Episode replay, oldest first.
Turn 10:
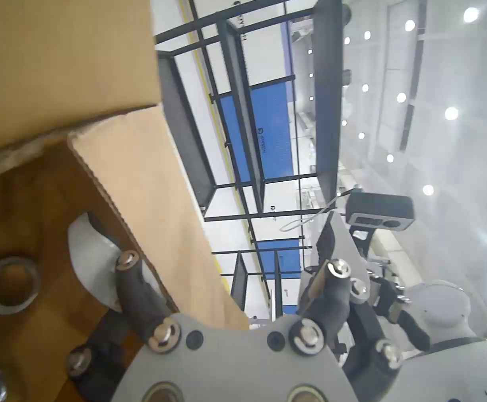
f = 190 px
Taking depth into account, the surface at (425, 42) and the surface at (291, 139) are 3.0 m apart.
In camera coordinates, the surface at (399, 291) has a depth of 0.2 m.
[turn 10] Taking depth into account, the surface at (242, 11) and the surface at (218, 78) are 2.3 m apart.
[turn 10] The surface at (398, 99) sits 3.6 m from the camera.
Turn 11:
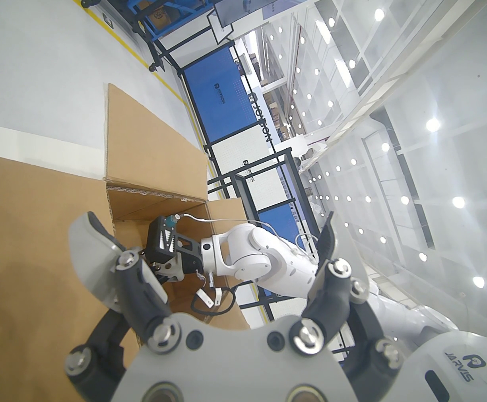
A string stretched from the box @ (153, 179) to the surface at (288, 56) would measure 6.1 m.
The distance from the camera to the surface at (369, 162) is 4.7 m.
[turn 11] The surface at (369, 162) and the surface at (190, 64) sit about 4.5 m from each other.
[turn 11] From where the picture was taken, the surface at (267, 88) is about 5.5 m away.
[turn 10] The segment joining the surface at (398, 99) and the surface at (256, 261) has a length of 4.2 m.
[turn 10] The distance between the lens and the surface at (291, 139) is 2.8 m.
